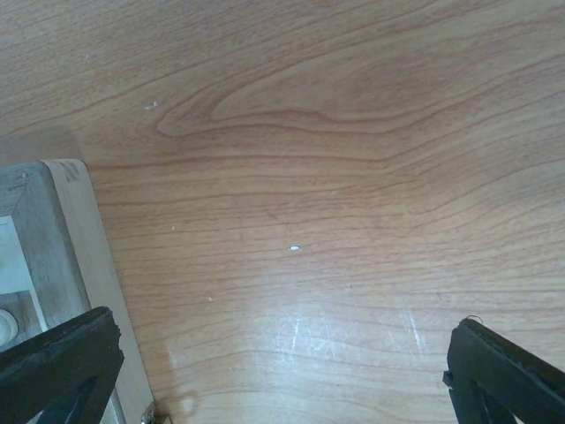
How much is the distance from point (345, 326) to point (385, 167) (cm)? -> 7.3
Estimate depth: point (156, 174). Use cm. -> 15.8
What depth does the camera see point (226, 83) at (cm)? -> 14.5
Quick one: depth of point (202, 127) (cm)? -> 15.1
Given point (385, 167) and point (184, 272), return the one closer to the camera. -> point (385, 167)
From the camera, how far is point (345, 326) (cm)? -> 15.6
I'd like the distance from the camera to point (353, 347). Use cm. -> 15.7
